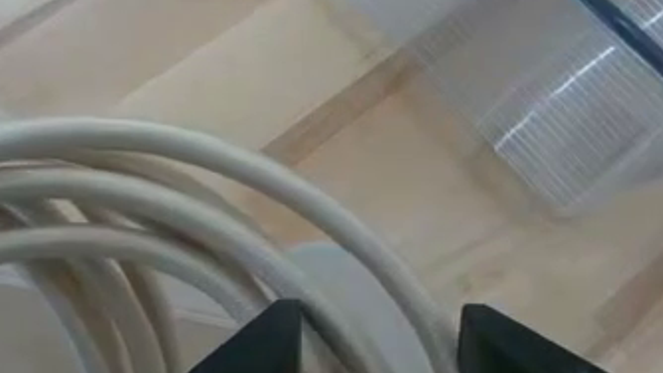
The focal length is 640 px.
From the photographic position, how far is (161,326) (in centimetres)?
13.9

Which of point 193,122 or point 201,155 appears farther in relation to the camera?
point 193,122

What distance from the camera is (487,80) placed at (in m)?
0.227

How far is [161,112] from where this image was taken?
0.222 metres

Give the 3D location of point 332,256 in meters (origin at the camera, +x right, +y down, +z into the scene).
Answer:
(0.000, 0.023, 0.205)

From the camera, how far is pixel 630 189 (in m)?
0.215

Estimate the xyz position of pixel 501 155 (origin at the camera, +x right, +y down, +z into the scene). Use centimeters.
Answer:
(5.7, -1.0, 21.8)

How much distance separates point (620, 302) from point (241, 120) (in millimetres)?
138

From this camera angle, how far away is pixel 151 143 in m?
0.118

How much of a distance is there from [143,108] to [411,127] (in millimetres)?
92

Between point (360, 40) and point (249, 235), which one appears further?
point (360, 40)

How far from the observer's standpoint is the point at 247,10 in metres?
0.235

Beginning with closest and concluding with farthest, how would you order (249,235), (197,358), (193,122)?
(249,235)
(197,358)
(193,122)

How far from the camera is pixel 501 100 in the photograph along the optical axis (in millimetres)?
225

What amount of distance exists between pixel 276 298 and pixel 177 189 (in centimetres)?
2.8

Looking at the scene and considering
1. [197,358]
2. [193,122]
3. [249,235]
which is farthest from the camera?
[193,122]

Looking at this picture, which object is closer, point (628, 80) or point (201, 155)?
point (201, 155)

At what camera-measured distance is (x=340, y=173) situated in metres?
0.216

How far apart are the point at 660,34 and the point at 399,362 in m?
0.150

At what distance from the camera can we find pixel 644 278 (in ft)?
0.674

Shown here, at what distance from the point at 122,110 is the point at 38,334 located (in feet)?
0.260

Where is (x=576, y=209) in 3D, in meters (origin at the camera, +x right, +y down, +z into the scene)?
(0.081, 0.008, 0.213)

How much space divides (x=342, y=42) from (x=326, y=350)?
142 mm
